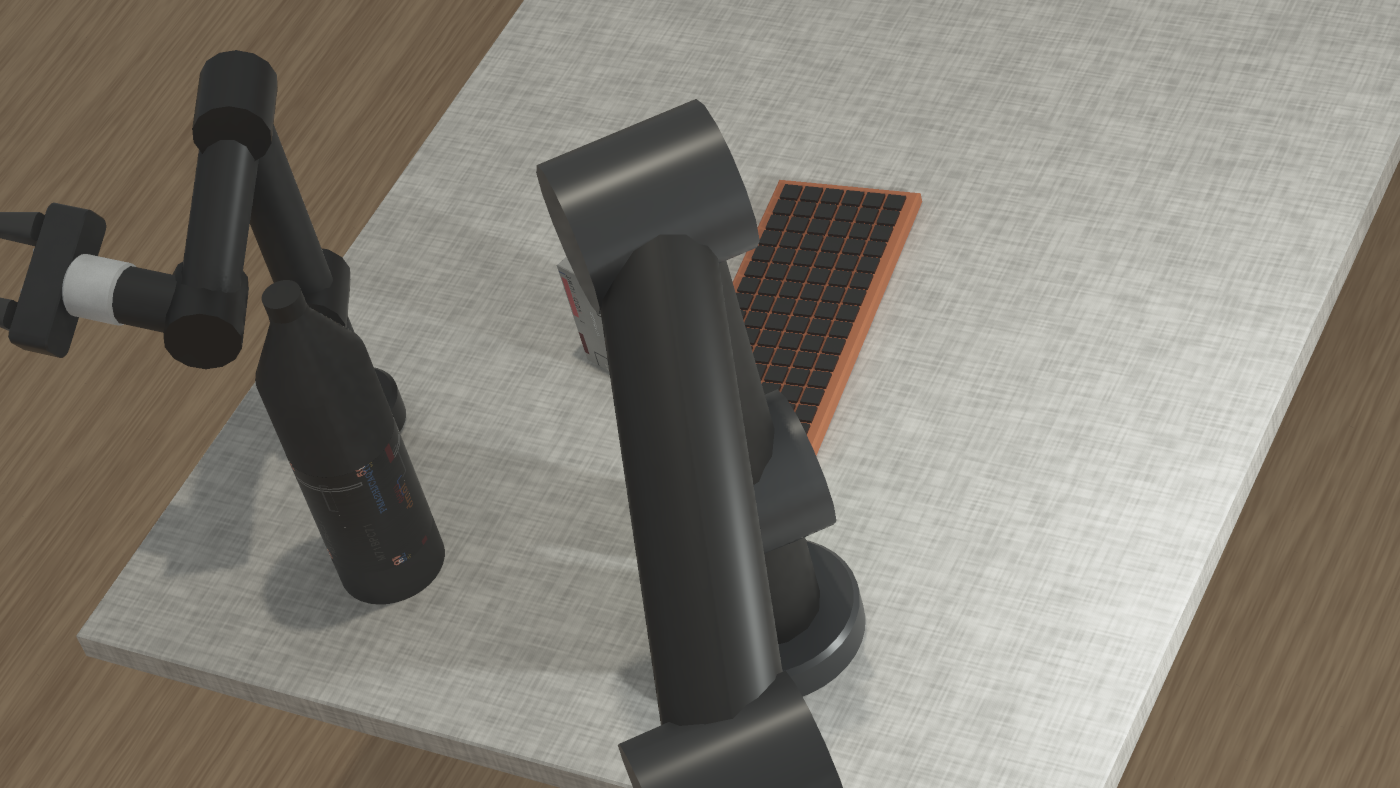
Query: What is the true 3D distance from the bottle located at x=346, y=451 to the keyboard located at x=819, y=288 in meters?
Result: 0.46 metres.
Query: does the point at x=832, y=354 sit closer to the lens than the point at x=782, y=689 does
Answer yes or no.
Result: No.
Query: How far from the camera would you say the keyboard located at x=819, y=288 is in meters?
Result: 2.72 metres.
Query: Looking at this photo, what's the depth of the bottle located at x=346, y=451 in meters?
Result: 2.47 metres.
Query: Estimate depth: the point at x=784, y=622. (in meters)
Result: 2.43 metres.
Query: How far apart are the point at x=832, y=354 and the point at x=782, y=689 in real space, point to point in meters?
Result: 0.64 metres.
